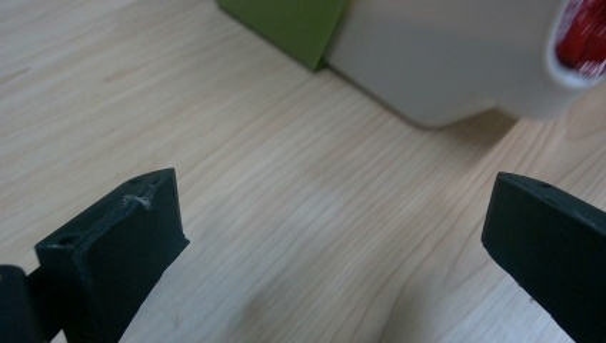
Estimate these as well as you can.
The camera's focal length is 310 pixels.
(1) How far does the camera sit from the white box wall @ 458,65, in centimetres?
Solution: Approximately 12.4 centimetres
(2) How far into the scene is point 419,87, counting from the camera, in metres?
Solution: Approximately 0.146 metres
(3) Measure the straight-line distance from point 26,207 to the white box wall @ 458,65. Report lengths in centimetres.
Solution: Approximately 21.1 centimetres
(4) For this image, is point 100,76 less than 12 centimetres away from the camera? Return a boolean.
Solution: False
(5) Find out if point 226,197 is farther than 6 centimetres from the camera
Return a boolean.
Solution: True
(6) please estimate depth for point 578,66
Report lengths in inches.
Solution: Approximately 3.9 inches
